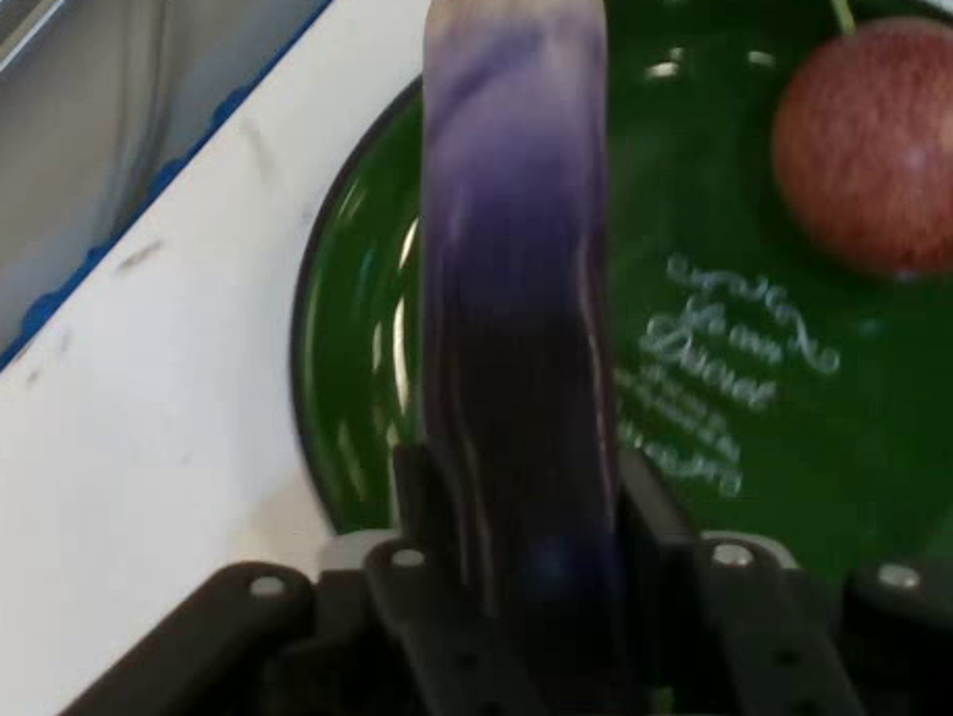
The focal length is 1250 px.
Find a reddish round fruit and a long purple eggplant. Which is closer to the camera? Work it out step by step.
Reddish round fruit: pixel (868, 113), depth ≈ 31.7 cm
Long purple eggplant: pixel (517, 359), depth ≈ 15.9 cm
Depths: 15.9 < 31.7
Answer: long purple eggplant
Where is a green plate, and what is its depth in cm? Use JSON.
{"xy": [785, 386], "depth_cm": 36.2}
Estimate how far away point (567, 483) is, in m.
0.156
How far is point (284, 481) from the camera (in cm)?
40.0
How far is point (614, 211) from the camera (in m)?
0.387
